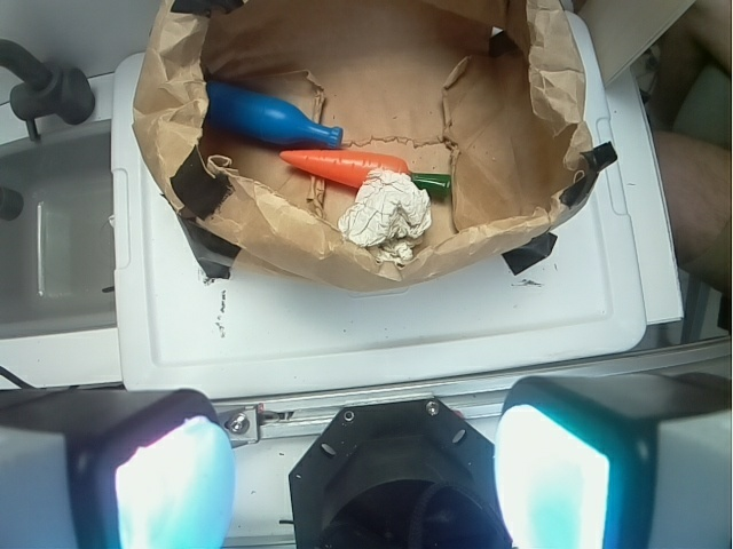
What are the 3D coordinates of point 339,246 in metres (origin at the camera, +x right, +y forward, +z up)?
(-0.004, 0.163, 0.014)

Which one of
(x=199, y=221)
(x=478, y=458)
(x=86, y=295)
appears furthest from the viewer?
(x=86, y=295)

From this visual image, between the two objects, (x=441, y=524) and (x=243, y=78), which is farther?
(x=243, y=78)

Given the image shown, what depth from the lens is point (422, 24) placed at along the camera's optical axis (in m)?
0.29

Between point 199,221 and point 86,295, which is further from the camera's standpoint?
point 86,295

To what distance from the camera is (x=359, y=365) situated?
0.29 m

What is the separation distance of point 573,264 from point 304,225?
23.0 centimetres

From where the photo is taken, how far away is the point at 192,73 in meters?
0.21

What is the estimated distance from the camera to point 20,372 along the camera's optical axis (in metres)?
0.30

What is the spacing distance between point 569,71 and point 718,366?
26.8 centimetres

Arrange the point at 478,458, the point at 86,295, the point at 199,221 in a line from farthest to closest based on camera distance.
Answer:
1. the point at 86,295
2. the point at 478,458
3. the point at 199,221

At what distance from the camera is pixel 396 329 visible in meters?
0.29

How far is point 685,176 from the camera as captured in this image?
0.35m

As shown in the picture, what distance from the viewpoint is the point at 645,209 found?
29.1cm

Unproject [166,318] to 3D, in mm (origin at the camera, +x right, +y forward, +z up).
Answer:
(-143, 295, -30)

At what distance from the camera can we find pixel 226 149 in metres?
0.30

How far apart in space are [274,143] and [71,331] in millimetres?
237

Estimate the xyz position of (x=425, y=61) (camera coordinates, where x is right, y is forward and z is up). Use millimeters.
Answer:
(64, 304, 181)

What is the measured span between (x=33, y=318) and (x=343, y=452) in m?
0.30

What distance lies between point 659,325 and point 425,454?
221mm

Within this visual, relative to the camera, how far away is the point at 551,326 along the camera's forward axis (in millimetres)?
286

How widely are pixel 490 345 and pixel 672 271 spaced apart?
0.17 m

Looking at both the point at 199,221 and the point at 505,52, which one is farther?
the point at 505,52
